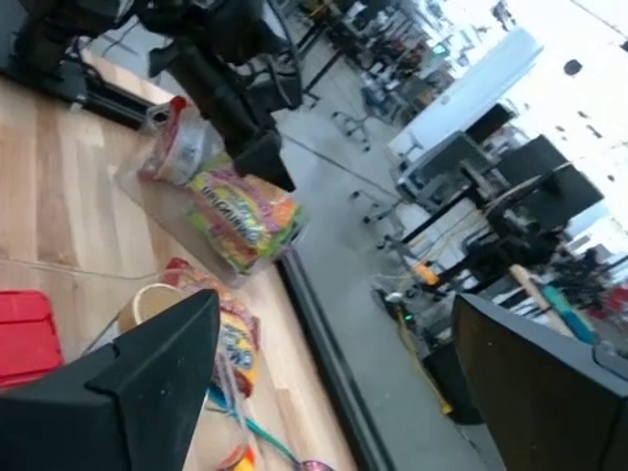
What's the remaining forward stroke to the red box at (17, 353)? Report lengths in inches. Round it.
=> 5 in
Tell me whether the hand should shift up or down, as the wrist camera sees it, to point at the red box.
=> Down
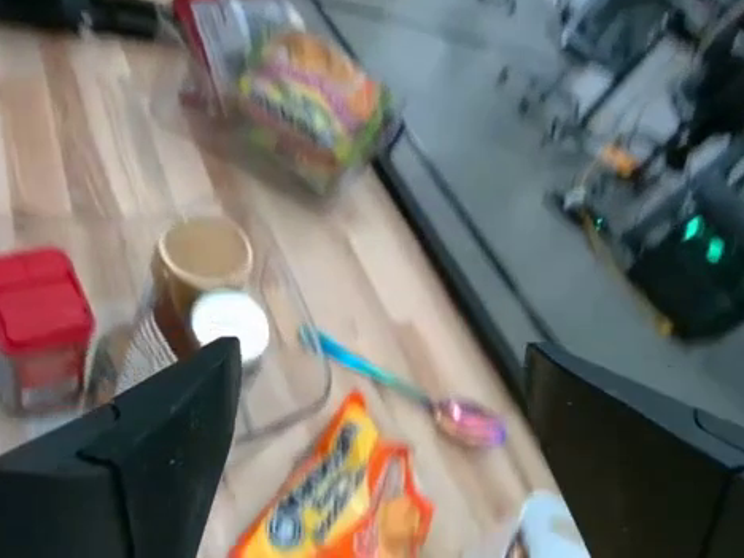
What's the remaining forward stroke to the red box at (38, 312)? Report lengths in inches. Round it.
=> 6 in
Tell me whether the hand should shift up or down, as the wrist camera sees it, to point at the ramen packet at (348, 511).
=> Down
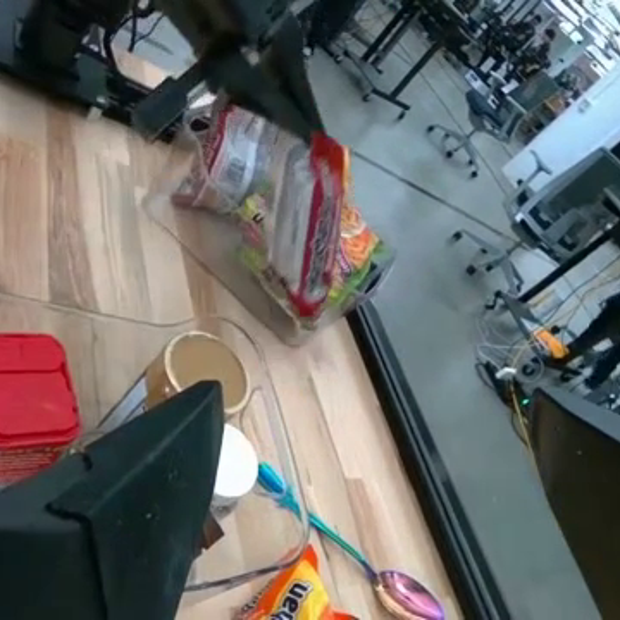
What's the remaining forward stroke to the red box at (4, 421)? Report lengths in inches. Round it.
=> 5 in
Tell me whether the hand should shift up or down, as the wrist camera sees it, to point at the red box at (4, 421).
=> Down
